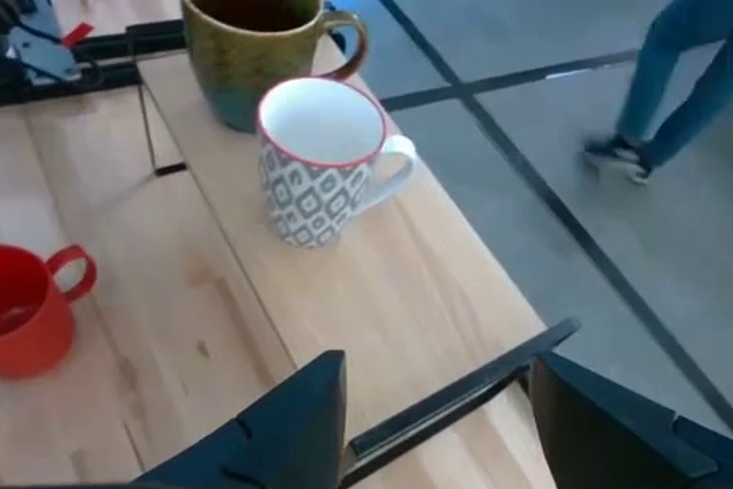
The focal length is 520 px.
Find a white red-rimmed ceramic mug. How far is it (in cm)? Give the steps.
Position in the image: (321, 128)
Edge pixels: (274, 89), (361, 211)
Span in the image = √((361 - 274)² + (211 - 89)²) = 150 px
True span ≈ 10.1 cm
Depth = focal length × true span / span in the image = 520 × 10.1 / 150 = 35.0 cm
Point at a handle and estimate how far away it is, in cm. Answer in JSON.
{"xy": [71, 254], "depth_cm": 47.2}
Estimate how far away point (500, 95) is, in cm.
222.0
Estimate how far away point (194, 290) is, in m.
0.52
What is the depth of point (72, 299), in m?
0.47
